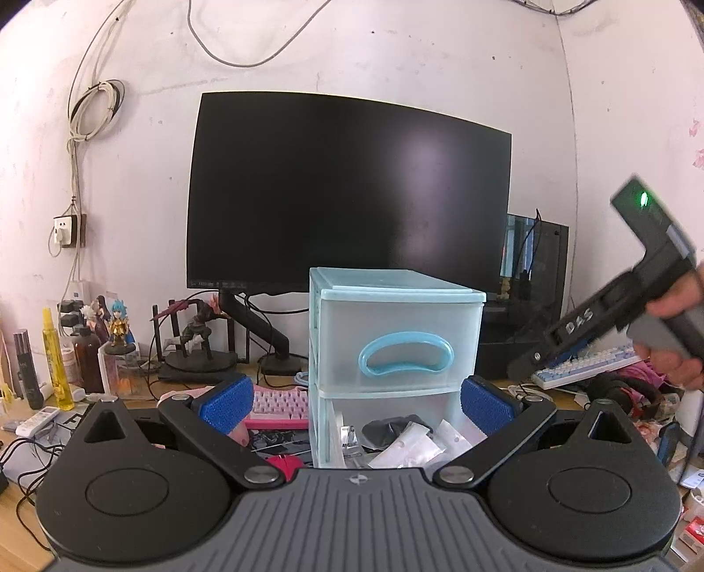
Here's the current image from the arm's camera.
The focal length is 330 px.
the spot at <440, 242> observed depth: 55.5 cm
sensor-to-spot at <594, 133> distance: 79.5 cm
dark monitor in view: yes
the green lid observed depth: not in view
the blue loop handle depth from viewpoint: 29.7 cm
